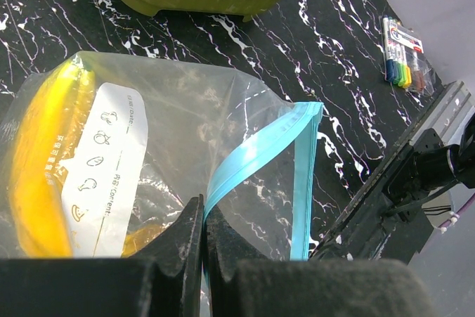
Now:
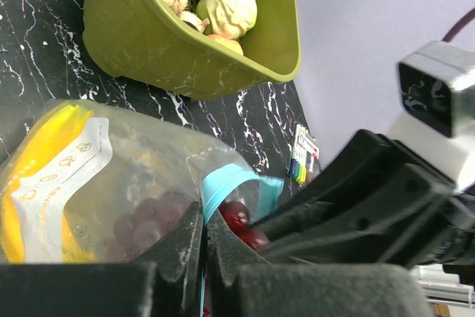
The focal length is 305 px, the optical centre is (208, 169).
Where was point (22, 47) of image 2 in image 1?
[54, 10]
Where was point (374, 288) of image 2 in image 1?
on the gripper
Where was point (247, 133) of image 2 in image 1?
[321, 42]
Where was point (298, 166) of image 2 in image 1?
[397, 66]
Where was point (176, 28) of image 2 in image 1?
out of view
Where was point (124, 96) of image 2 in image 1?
[168, 34]
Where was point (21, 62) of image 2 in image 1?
[57, 24]
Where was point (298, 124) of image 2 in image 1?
[385, 18]
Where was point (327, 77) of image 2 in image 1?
out of view
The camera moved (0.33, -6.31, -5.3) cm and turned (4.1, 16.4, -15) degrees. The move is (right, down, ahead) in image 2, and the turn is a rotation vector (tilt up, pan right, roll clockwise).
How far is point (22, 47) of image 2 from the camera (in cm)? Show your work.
In image 1: (54, 10)
Lens distortion: small
Without the rotation = (54, 10) rotated by (-4.1, -16.4, 15) degrees = (-10, -41)
Shift in y = -41 - 47 = -88 px
Pixels from centre = -41 - 169 = -210 px
Depth = (focal length * move down - pixels from centre * move ahead) / shift = (305 * (-6.31) - (-210) * (-5.3)) / (-88) = (-1924.55 - 1113) / (-88) = -3037.55 / (-88) = 34.5 cm
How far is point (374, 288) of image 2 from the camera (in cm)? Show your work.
In image 1: it moves with the camera, so can't triangulate
Depth ~ 3.3 cm
